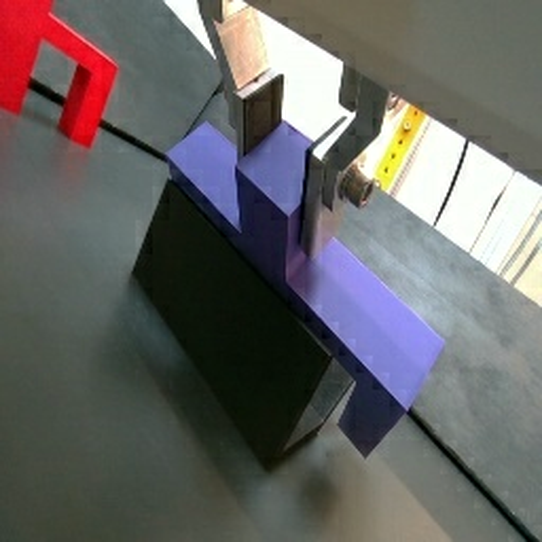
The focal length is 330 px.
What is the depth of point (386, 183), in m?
0.579
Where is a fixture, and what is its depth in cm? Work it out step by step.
Location: (221, 339)
Opposite edges: (187, 352), (269, 286)
Size in pixels = sqrt((269 - 187)^2 + (352 - 286)^2) = 105 px
Real size ≈ 5.4 cm
Distance = focal length * real size / size in pixels = 330 * 5.4 / 105 = 17.0 cm
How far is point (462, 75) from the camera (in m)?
0.056
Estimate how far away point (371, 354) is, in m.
0.136
